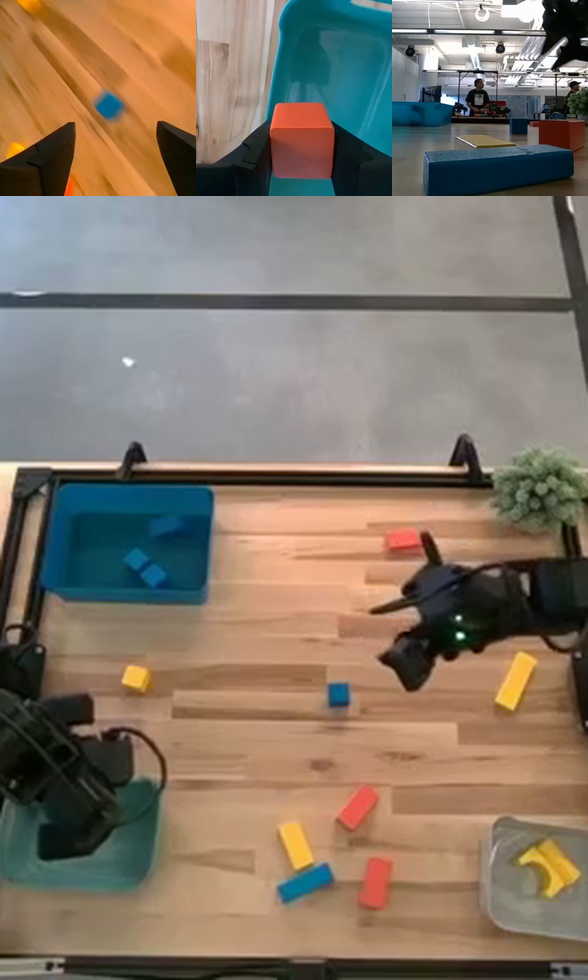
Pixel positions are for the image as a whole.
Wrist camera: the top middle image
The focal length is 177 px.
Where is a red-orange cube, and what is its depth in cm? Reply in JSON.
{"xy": [301, 138], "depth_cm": 8.1}
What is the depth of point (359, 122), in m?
0.229
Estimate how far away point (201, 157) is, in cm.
25.3
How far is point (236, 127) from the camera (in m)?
0.239
